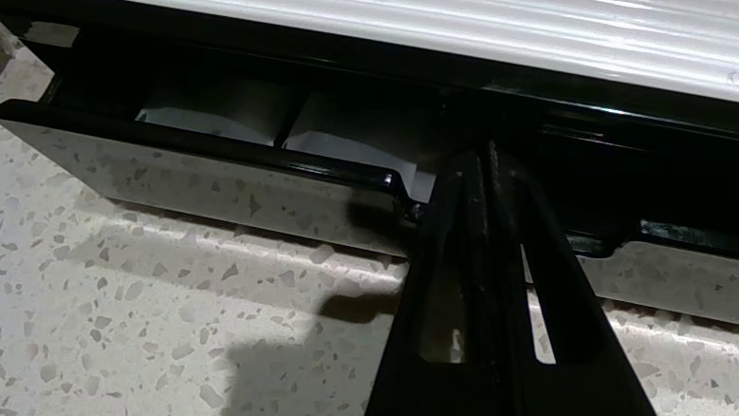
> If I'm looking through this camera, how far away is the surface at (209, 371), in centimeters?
Looks like 16.3 cm.
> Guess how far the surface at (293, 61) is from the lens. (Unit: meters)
Maybe 0.114 m.
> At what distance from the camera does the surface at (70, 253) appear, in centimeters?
Around 18.1 cm.
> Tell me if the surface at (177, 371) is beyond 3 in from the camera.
Yes.
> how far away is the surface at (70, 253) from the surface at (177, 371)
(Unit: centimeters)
Close to 4.8 cm.
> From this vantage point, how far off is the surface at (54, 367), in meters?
Roughly 0.169 m.
